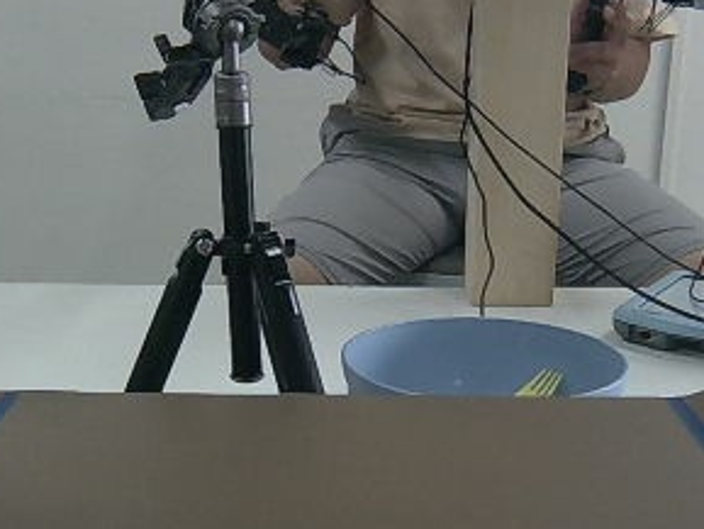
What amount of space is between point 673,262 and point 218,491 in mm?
990

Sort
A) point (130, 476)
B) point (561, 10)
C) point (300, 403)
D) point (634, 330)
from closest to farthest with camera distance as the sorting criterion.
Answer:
point (130, 476) → point (300, 403) → point (634, 330) → point (561, 10)

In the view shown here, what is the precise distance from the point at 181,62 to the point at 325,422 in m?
0.257

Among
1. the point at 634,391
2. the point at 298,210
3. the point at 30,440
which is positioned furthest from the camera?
the point at 298,210

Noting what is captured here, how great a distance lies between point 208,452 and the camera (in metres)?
0.591

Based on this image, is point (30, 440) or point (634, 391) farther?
point (634, 391)

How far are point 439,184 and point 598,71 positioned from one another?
0.261 meters

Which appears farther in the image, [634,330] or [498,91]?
[498,91]

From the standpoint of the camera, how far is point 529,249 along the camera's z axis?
1242mm

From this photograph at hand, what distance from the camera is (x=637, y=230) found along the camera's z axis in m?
1.486

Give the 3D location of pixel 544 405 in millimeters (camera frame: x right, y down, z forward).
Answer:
(114, 83, 665)

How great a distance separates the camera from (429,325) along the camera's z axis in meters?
0.858

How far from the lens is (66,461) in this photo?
1.887 feet

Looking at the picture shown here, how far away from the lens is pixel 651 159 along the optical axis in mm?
2560

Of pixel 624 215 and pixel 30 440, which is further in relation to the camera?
pixel 624 215

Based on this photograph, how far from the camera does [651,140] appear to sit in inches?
100.44

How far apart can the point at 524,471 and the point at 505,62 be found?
729mm

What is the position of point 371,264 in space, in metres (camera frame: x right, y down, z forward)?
(0.025, 0.001, 1.481)

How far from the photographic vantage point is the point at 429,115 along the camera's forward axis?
165.2 centimetres

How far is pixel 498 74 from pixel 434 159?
16.60 inches

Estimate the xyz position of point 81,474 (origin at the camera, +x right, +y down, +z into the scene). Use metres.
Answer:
(-0.136, 0.105, 0.561)

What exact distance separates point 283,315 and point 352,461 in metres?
0.163

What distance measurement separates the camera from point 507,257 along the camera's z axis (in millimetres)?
1244
